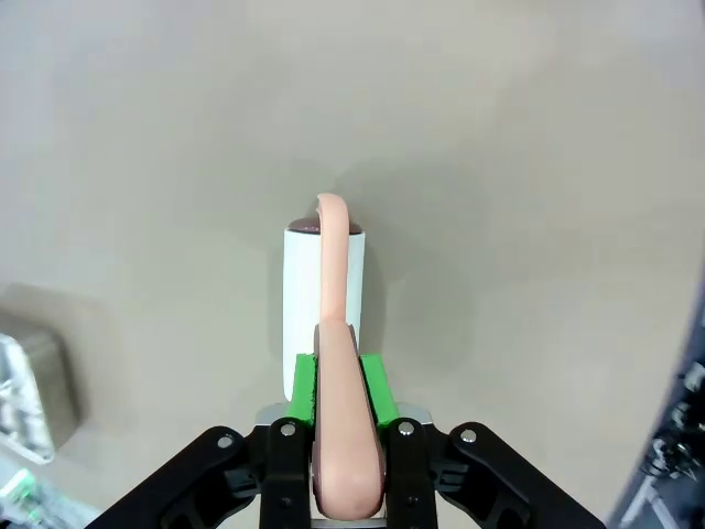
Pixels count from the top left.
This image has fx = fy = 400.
For this image, determine the depth of the spot at pixel (644,450). 24.6 cm
For this image, determine the depth of the spot at pixel (328,303). 16.5 cm
For this image, determine the depth of the spot at pixel (147,464). 30.7 cm
For this image, determine the depth of the spot at pixel (317,100). 21.8 cm
